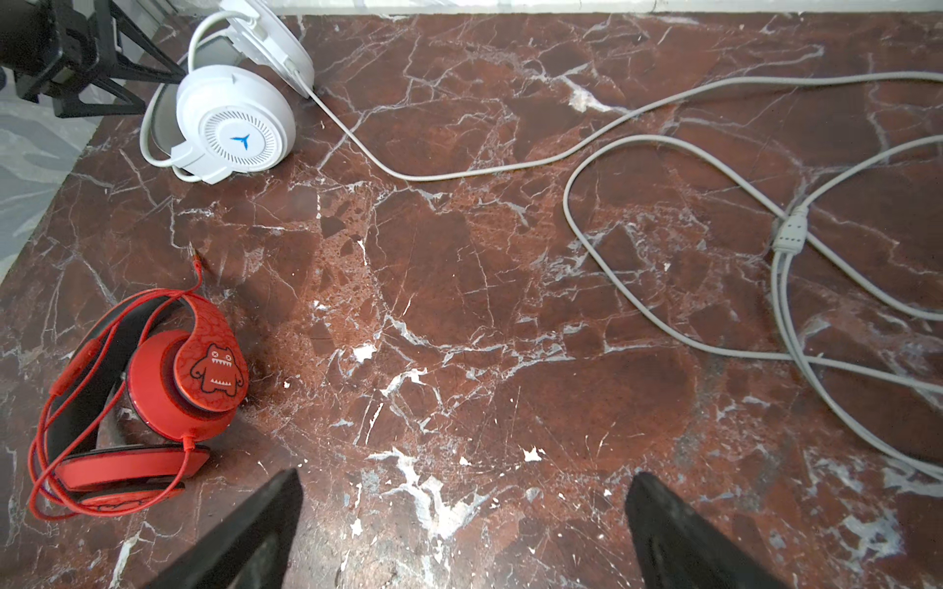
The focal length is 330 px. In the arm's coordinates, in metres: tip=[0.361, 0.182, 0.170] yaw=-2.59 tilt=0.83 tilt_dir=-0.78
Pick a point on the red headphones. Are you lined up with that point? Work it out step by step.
Red headphones: pixel (169, 378)
Going straight down, the gripper lands at: (511, 445)
Error right in the image ≈ -0.237 m
Error up in the image ≈ 0.045 m
Image right, in the arm's axes = (cos(yaw), sin(yaw)) = (cos(-2.59), sin(-2.59)) = (-0.852, -0.524)
Image up, in the arm's axes = (-sin(yaw), cos(yaw)) = (0.524, -0.852)
Move = error right · image right + error up · image up = -0.237 · (-0.852, -0.524) + 0.045 · (0.524, -0.852) = (0.226, 0.086) m
Target = tip + move = (0.361, 0.182) + (0.226, 0.086) = (0.587, 0.268) m
Length of the move = √(0.226² + 0.086²) = 0.242 m
Lined up (within 0.02 m)? 0.242 ≥ 0.02, so no
